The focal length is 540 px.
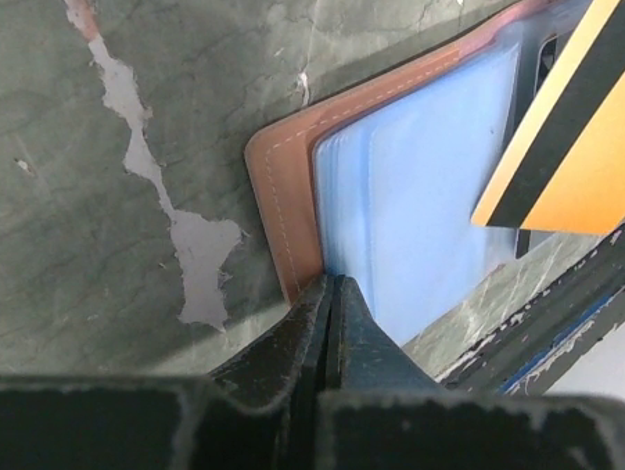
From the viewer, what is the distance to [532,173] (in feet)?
0.531

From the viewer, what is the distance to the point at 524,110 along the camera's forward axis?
0.513 feet

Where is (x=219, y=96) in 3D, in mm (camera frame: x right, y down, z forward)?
(-18, -27, 108)

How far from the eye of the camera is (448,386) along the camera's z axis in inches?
9.82

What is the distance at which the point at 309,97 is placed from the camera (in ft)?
0.394

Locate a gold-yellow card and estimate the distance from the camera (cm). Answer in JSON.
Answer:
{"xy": [609, 94], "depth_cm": 13.9}

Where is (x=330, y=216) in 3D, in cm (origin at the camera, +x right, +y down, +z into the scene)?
(0.5, -0.4, 13.4)

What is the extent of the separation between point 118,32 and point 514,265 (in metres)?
0.186

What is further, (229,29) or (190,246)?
(190,246)

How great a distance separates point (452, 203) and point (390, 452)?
13.5 centimetres

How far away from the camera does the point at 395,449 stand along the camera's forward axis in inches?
1.27

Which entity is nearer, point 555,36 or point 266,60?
point 266,60

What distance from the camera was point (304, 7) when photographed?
10.7 cm

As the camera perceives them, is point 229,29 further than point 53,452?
Yes

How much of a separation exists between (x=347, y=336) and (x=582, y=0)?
12.6 centimetres

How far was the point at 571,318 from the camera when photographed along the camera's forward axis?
30.5 cm

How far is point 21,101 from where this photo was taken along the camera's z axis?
0.290ft

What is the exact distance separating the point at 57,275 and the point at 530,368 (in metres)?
0.266
